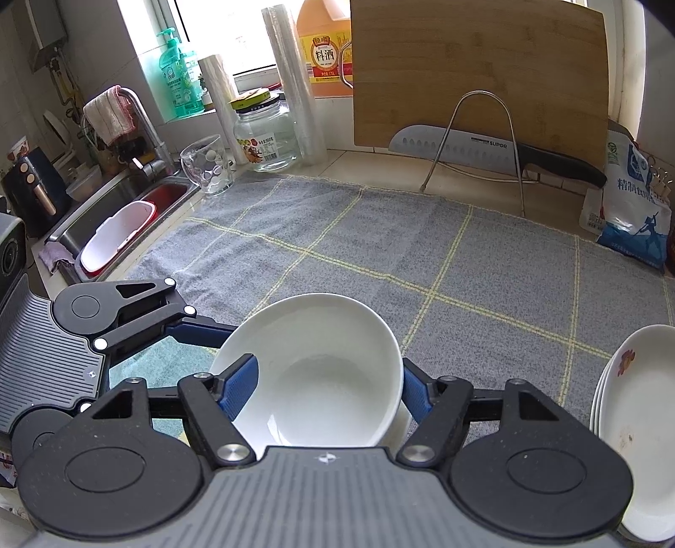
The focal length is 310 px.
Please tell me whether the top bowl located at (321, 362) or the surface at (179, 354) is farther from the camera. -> Between the top bowl located at (321, 362) and the surface at (179, 354), the one lying at greater depth is the surface at (179, 354).
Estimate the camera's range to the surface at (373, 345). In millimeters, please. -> Seen from the camera, the surface at (373, 345) lies at a depth of 150 mm.
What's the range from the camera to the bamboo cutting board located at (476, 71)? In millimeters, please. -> The bamboo cutting board located at (476, 71) has a depth from the camera of 288 mm.
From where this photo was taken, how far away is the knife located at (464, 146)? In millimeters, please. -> The distance between the camera and the knife located at (464, 146) comes out to 343 mm.
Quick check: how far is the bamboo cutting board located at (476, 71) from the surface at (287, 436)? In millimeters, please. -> The straight-line distance between the bamboo cutting board located at (476, 71) and the surface at (287, 436) is 427 mm.
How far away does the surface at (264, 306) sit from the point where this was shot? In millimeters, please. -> The distance from the camera to the surface at (264, 306) is 329 mm.
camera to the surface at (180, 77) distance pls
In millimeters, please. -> From the viewpoint of this photo, the surface at (180, 77) is 632 mm away.
